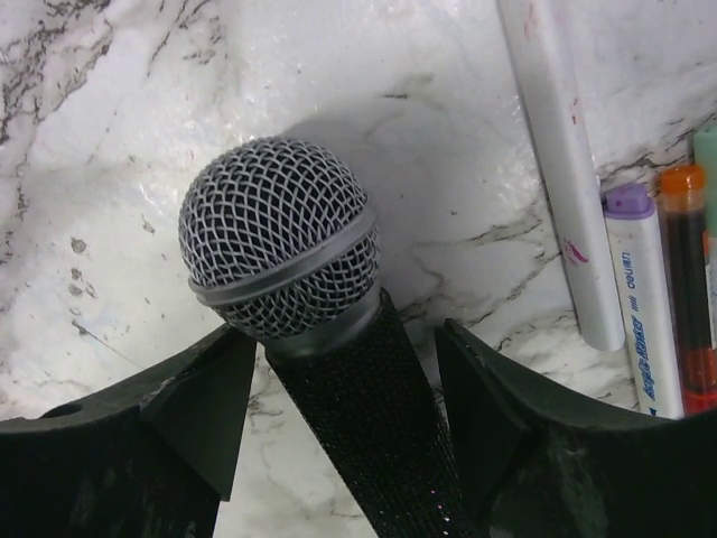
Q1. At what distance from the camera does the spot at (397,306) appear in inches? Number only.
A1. 5.9

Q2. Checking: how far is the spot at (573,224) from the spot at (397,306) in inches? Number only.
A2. 2.4

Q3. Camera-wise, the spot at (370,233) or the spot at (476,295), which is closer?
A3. spot at (370,233)

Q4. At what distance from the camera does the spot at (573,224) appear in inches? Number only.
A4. 4.9

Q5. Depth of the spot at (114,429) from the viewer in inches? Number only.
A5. 2.6

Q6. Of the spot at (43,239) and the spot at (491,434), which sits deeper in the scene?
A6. spot at (43,239)

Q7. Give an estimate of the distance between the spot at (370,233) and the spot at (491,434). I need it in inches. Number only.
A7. 2.0

